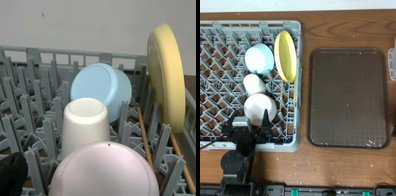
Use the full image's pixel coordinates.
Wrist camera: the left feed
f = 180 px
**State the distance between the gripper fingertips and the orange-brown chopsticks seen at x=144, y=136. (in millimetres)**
247

